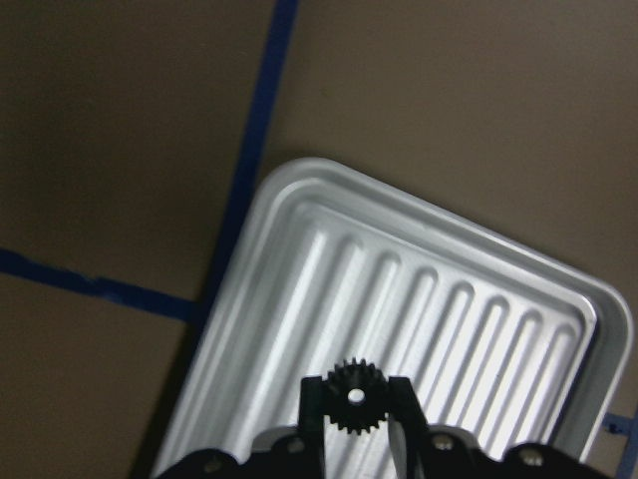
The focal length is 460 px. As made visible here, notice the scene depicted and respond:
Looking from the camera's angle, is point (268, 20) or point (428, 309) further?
point (428, 309)

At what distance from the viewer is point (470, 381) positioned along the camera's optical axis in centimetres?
23.4

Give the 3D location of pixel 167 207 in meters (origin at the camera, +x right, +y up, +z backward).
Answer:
(-0.069, 0.015, -0.208)

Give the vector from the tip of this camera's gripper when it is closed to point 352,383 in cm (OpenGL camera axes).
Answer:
(-0.2, 1.2, 1.2)

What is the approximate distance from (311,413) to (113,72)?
164 millimetres

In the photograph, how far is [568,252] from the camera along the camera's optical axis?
0.24m

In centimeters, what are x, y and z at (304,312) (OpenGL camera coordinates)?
(-0.8, -3.5, -22.0)

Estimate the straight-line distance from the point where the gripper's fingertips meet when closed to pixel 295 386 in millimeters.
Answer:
68

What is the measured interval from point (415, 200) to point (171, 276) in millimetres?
117

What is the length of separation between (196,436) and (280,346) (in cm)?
5.7

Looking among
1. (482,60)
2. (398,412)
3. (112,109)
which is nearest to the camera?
(398,412)

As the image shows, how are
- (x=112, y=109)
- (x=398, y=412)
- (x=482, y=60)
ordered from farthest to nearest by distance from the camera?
(x=482, y=60), (x=112, y=109), (x=398, y=412)

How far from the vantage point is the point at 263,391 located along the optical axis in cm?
22.1

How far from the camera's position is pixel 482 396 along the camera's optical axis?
0.774ft

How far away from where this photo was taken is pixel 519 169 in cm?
22.9

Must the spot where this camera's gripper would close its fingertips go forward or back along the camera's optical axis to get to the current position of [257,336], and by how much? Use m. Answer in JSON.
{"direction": "forward", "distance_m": 0.057}

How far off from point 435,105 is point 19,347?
0.22 metres

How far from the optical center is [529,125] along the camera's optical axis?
0.747ft

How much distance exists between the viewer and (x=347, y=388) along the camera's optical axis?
0.485 feet

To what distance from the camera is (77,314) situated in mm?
207

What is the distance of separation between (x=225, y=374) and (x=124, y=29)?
160 mm

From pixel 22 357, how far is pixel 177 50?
0.501ft

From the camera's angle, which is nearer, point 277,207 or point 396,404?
point 396,404

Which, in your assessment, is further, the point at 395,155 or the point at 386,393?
the point at 395,155

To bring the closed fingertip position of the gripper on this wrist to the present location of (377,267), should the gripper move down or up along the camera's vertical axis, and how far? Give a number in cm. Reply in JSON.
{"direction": "up", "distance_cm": 4.4}

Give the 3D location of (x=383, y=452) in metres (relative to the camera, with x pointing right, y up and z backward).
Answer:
(0.031, -0.107, -0.232)

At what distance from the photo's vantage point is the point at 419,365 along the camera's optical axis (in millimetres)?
230
